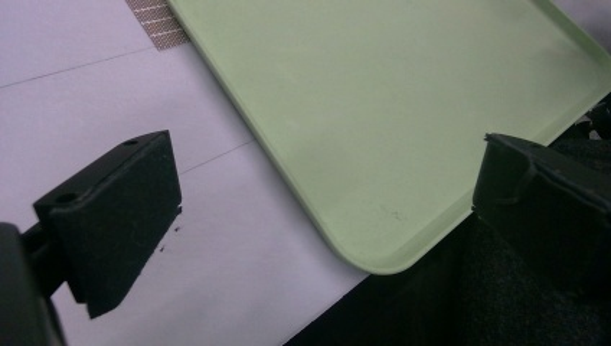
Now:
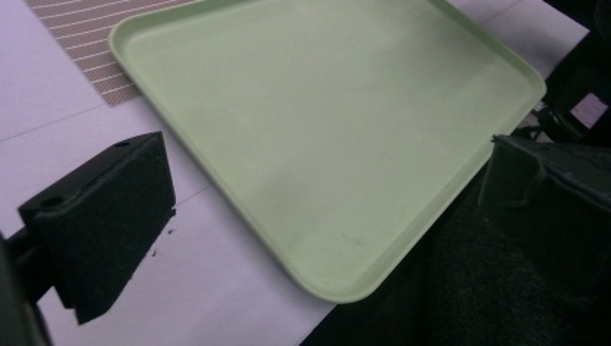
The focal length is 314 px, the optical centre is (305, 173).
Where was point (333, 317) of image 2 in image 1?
[364, 287]
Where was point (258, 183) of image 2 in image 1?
[301, 144]
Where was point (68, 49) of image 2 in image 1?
out of view
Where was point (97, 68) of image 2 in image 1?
[147, 9]
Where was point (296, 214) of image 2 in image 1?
[336, 179]
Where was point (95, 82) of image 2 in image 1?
[146, 24]
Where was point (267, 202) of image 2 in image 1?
[308, 164]
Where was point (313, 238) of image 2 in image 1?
[352, 206]
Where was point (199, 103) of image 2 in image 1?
[247, 55]
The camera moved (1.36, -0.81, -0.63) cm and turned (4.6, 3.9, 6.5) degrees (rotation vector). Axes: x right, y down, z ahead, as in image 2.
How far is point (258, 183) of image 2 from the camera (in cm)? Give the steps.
Same point in image 1: (301, 144)
Lens distortion: small
With the camera's turn undone = (301, 144) rotated by (-4.6, -3.9, -6.5) degrees = (278, 171)
Disparity in x = 278 - 258 = 20 px
Pixels from centre = 278 - 305 = -27 px
Depth = (focal length · move right - pixels from centre · move ahead) / disparity = (314 · 1.36 - (-27) · (-0.63)) / 20 = (427.04 - 17.01) / 20 = 410.03 / 20 = 20.5 cm
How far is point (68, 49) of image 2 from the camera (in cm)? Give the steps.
Same point in image 1: out of view, so can't triangulate
Depth ≈ 22.7 cm
